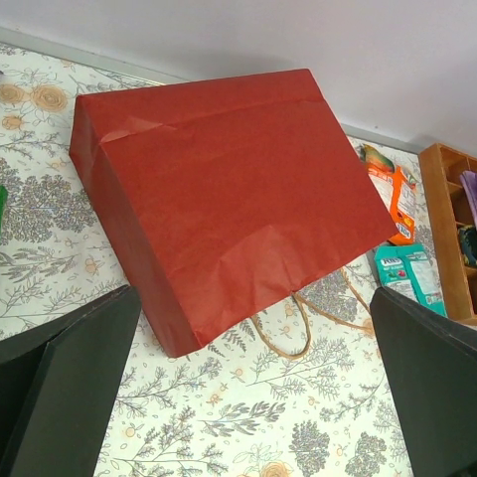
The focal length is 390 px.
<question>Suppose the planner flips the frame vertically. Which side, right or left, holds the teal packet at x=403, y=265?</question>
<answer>Right.</answer>
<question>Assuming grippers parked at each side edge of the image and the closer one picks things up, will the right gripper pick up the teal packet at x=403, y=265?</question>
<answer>Yes.</answer>
